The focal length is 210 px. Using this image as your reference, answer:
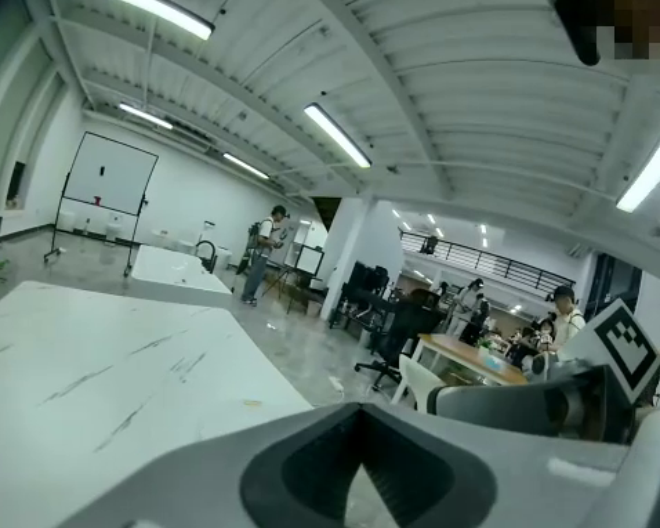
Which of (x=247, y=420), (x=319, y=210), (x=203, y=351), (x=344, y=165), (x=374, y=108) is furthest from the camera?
(x=319, y=210)

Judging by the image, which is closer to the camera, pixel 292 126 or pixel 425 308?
pixel 425 308

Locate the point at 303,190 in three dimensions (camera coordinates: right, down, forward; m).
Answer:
(-0.689, -1.860, 5.246)

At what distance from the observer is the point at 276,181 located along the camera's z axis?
5283mm

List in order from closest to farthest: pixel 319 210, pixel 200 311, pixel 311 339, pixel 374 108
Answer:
pixel 200 311
pixel 374 108
pixel 311 339
pixel 319 210

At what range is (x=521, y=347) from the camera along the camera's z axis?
2.09 metres

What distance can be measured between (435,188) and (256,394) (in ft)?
12.17

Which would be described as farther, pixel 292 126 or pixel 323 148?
pixel 323 148

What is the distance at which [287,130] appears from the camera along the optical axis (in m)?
3.15

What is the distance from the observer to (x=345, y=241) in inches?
176.18

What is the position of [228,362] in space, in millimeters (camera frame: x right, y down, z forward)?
(-248, 226, 443)

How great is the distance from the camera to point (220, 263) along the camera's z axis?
5290mm

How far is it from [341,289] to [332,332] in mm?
922

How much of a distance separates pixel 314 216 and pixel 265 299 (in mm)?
2555

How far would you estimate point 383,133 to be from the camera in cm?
258.3

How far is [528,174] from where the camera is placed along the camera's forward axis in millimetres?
1594

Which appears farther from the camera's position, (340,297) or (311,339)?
(340,297)

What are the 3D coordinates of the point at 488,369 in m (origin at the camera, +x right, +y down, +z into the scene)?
(1.199, 0.777, 1.177)

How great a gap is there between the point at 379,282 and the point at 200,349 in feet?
13.35

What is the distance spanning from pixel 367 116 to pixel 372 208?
1.92m

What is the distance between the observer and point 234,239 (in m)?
5.54

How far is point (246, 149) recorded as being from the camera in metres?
4.34

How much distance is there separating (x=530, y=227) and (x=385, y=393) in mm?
3108
